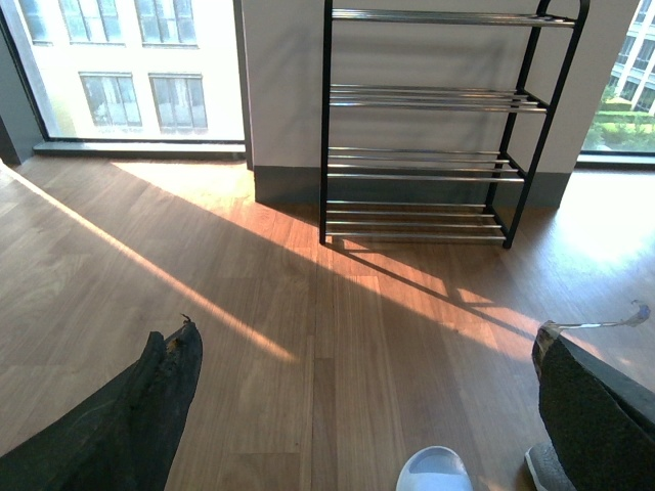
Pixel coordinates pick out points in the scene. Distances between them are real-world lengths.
The straight-line distance between the spot at pixel (169,194) and the spot at pixel (30,137) is 713 mm.
The depth of the spot at pixel (30,137) is 1505 mm.
Looking at the spot at pixel (468,308) and the spot at pixel (581,455), the camera sits closer to the spot at pixel (581,455).
The depth of the spot at pixel (325,244) is 1027 mm.
Looking through the camera, the spot at pixel (276,172) is about 1219 mm away.
